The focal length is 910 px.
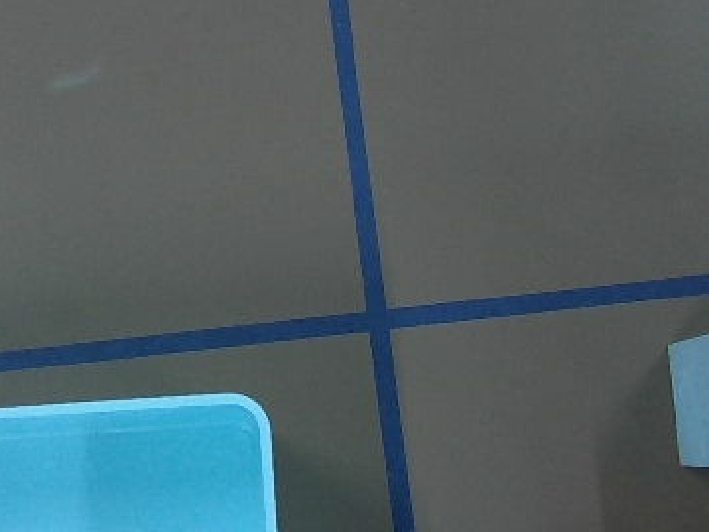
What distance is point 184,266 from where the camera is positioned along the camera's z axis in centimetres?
45.7

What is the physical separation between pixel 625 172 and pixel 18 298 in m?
0.314

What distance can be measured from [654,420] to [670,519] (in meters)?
0.048

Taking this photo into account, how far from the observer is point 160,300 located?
0.453 meters

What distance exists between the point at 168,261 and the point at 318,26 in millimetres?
145

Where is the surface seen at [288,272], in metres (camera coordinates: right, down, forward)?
(-0.033, 0.003, 0.460)

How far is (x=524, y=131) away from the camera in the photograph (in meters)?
0.478

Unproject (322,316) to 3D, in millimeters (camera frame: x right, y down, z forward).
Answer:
(-16, 25, 457)

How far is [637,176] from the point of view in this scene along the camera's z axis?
0.478 metres

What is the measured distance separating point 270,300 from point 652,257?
194mm

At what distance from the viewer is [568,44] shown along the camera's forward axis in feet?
1.597

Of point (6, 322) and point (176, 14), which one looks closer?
point (6, 322)

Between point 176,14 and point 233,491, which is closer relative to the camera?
point 233,491

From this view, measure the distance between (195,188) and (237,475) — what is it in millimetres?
146

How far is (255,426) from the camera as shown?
1.283ft

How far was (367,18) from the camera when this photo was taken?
0.482m

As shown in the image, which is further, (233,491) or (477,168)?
(477,168)

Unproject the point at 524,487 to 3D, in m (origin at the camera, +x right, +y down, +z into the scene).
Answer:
(0.083, 0.108, 0.451)

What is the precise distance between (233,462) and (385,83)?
207mm

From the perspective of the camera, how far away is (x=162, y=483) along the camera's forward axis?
43.8 centimetres

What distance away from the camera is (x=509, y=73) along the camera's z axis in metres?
0.482
